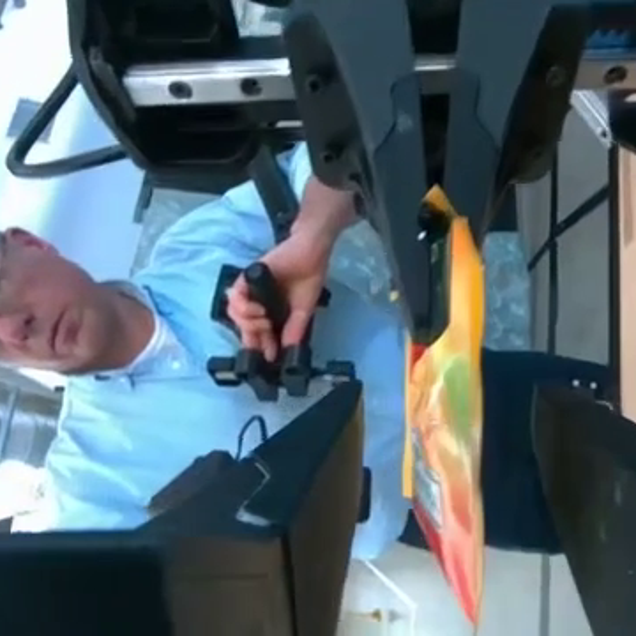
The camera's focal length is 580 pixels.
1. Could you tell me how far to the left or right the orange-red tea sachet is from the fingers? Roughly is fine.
Left: 4 millimetres.
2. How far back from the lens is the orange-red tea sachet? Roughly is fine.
Approx. 103 millimetres.
